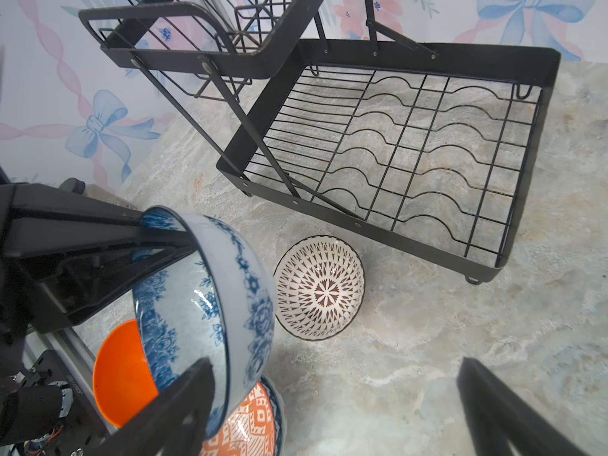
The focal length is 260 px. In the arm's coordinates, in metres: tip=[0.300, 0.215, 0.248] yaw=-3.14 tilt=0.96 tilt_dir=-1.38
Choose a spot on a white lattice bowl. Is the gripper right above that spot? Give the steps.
White lattice bowl: pixel (319, 287)
Spot straight below the gripper: (387, 365)
Gap right in the picture ≈ -0.080 m
Gap up in the picture ≈ 0.087 m
Picture right, in the arm's axes = (cos(yaw), sin(yaw)) = (cos(-3.14), sin(-3.14)) = (-1.000, -0.002)
Picture up, in the arm's axes = (-sin(yaw), cos(yaw)) = (0.002, -1.000)
Move = gap right · picture right + gap up · picture up = -0.080 · (-1.000, -0.002) + 0.087 · (0.002, -1.000) = (0.080, -0.087) m
New position = tip + move = (0.300, 0.215) + (0.080, -0.087) = (0.380, 0.128) m
Length of the move = √(0.080² + (-0.087)²) = 0.118 m
Lined up (within 0.02 m)? 0.118 ≥ 0.02, so no
